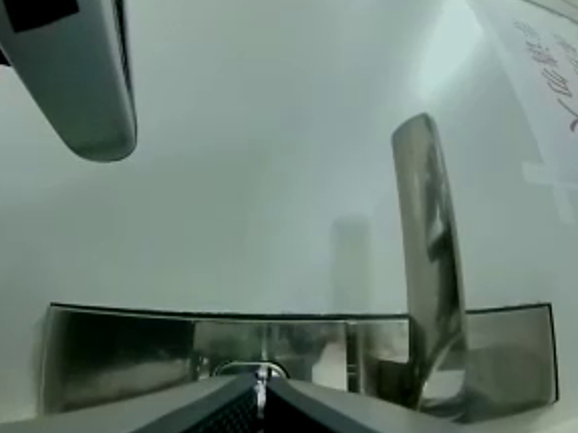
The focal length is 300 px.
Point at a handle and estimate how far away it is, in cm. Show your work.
Position in the image: (425, 234)
Endpoints: (406, 260), (459, 257)
Apparent span = sqrt((459 - 406)^2 + (260 - 257)^2) = 53 px
Physical span: about 2.1 cm
Distance from the camera = focal length * physical span / apparent span = 300 * 2.1 / 53 = 11.9 cm
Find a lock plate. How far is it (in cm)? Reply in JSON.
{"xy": [109, 355], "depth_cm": 14.9}
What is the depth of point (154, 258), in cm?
17.5
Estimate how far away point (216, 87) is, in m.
0.222
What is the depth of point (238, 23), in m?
0.251
